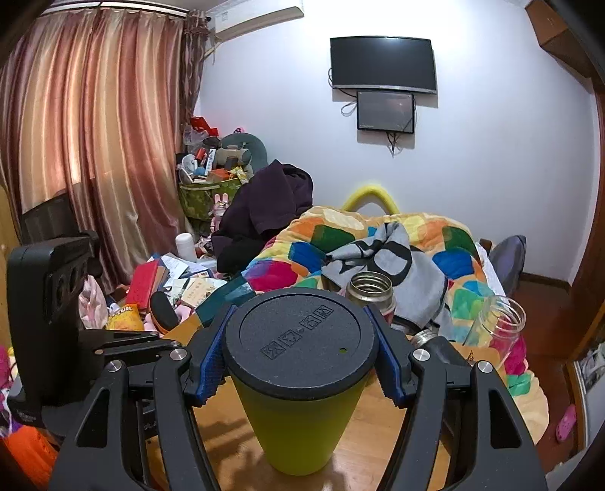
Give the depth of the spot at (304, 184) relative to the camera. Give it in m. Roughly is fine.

1.07 m.

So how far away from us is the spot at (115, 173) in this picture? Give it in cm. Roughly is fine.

127 cm.

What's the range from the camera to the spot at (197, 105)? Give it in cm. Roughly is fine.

It's about 188 cm away.

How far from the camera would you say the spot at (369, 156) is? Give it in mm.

Around 1550 mm.

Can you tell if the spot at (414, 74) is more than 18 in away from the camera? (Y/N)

Y

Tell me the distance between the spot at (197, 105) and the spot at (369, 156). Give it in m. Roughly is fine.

Roughly 1.76 m.

